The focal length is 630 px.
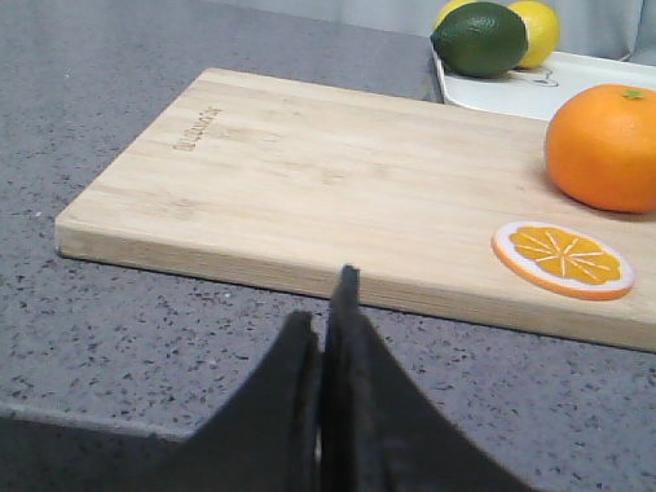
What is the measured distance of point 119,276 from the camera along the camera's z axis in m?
0.251

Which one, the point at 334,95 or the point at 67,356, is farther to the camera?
the point at 334,95

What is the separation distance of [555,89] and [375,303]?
426 millimetres

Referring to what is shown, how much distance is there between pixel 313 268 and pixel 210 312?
43mm

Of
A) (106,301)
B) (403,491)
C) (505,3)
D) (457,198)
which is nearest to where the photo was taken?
(403,491)

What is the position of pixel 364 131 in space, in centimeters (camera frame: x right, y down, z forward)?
(2.2, -7.0, 38.3)

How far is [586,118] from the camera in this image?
31.8 cm

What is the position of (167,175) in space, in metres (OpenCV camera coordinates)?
(-0.075, -0.033, 0.296)

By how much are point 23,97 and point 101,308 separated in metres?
0.231

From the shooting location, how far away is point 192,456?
0.072 meters

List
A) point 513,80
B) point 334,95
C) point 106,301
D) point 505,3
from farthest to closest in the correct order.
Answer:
point 505,3 > point 513,80 > point 334,95 > point 106,301

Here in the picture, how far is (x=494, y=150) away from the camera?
386 millimetres

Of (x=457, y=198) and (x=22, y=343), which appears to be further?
(x=457, y=198)

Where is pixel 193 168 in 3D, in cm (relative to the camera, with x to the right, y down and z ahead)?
(-6.5, -3.7, 30.7)

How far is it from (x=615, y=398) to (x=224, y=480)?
0.200m

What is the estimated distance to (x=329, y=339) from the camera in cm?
12.5

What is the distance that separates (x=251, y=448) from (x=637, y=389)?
20.4cm

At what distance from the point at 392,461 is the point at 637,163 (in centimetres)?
27.9

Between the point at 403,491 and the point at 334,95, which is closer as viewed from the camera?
the point at 403,491

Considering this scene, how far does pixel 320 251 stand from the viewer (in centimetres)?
25.7

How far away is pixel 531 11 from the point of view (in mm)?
615

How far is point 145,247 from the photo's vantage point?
25.1 cm

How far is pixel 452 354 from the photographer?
0.238 metres
